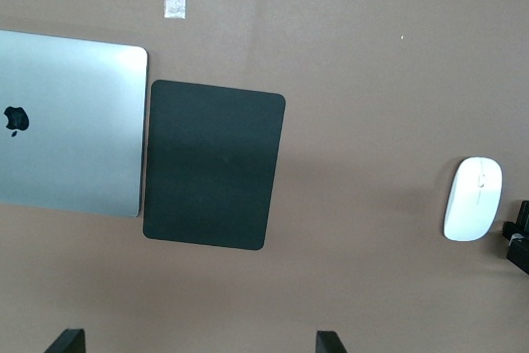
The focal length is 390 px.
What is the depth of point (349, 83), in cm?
46.3
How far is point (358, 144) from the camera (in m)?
0.485
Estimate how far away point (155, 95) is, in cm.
47.0
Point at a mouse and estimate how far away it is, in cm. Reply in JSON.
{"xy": [475, 198], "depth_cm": 48.1}
